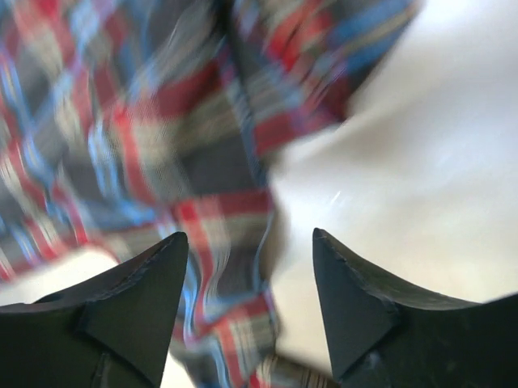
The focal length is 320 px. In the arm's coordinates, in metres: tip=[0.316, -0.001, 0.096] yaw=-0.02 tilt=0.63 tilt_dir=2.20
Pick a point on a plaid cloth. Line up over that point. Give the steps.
Plaid cloth: pixel (144, 108)
Where the gripper would land: (297, 188)
Offset right in the picture ≈ -0.082 m
Offset up in the picture ≈ 0.051 m
Picture right, in the arm's axes = (cos(yaw), sin(yaw)) = (cos(-0.02), sin(-0.02)) = (1.000, -0.020)
Picture up, in the arm's axes = (-sin(yaw), cos(yaw)) = (0.020, 1.000)
Move = offset right · picture right + offset up · picture up = -0.082 · (1.000, -0.020) + 0.051 · (0.020, 1.000) = (-0.081, 0.053) m
Target = tip + move = (0.316, -0.001) + (-0.081, 0.053) = (0.235, 0.052) m
Distance to move = √((-0.081)² + 0.053²) = 0.097 m
Lined up to begin with (within 0.02 m)? 0.097 ≥ 0.02, so no
